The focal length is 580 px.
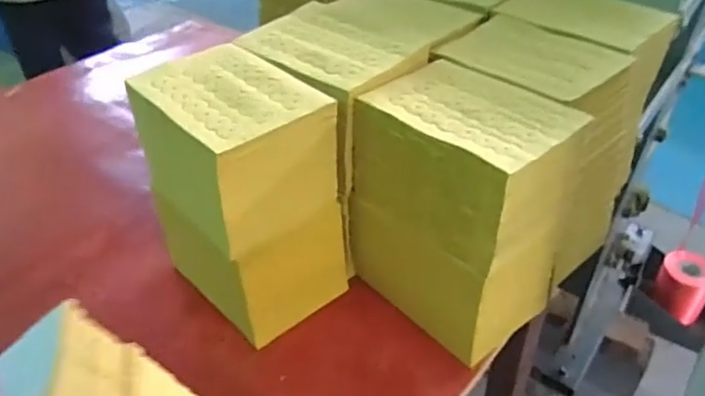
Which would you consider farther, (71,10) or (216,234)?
(71,10)

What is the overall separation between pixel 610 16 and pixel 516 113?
22.7 centimetres

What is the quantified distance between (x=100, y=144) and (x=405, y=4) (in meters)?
0.483

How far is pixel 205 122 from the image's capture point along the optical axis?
1.521 ft

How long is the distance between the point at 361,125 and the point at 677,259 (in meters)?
1.195

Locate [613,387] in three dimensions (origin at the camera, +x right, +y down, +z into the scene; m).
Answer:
(0.646, 0.469, 1.445)

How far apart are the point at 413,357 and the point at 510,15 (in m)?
0.376

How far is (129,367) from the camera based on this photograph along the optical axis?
30.8cm

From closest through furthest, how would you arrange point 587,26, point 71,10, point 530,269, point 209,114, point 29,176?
point 209,114, point 530,269, point 587,26, point 29,176, point 71,10

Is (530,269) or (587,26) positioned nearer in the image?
(530,269)

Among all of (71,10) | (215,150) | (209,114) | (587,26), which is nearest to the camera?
(215,150)

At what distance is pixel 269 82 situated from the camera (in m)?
0.505

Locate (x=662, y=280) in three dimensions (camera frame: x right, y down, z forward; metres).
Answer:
(0.754, 0.202, 1.420)

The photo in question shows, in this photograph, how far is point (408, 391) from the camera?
512 millimetres

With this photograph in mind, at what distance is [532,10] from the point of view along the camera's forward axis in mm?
640

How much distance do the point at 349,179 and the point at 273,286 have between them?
0.123 m

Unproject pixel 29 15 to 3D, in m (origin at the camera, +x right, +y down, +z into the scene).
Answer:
(-0.996, -0.564, 1.803)

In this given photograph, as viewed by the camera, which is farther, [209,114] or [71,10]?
[71,10]

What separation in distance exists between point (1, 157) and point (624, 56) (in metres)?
0.792

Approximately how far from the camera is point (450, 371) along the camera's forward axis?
52.3cm

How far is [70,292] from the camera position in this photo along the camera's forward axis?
62.0cm

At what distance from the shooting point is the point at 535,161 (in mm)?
432

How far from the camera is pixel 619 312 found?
145.6 centimetres
